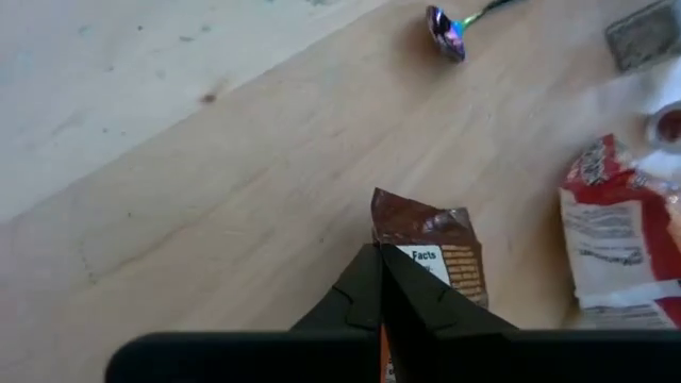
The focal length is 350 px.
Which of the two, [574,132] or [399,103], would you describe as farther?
[574,132]

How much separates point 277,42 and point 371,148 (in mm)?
53

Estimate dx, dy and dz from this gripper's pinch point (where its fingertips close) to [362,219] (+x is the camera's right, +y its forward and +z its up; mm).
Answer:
(-3, 23, 10)

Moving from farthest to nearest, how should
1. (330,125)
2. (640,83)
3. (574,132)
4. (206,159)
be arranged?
1. (640,83)
2. (574,132)
3. (330,125)
4. (206,159)

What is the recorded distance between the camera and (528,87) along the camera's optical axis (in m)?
0.203

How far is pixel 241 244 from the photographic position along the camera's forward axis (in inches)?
4.29

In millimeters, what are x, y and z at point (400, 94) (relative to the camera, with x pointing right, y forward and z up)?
(25, 152, 44)

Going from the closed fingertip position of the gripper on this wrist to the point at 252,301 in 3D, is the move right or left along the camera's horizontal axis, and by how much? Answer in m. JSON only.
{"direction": "left", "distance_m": 0.039}

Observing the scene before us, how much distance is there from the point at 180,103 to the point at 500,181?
0.152m

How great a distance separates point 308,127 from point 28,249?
86mm

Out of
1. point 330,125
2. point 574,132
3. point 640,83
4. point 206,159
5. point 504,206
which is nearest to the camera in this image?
point 206,159

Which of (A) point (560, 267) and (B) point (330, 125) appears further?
(A) point (560, 267)

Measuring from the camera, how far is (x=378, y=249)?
0.101 m

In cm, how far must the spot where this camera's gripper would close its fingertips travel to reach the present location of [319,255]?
2.2

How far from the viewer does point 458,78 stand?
173 mm

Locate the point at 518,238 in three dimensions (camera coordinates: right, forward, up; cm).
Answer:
(9.1, 17.8, -2.3)

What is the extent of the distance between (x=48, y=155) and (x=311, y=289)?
8.4 cm

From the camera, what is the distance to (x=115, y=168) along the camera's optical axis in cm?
9.5

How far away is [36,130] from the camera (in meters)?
0.088

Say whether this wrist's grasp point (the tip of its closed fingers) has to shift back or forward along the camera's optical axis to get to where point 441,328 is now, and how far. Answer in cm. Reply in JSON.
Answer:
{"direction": "back", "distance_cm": 5.2}

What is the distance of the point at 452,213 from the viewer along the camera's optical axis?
0.464 ft

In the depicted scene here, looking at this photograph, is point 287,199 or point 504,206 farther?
point 504,206

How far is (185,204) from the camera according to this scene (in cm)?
10.3

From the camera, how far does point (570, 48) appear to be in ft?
0.778

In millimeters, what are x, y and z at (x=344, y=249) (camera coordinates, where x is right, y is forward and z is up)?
(0, 127, -20)

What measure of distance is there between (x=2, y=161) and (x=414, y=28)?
0.158 metres

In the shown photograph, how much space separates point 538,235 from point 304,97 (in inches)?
5.81
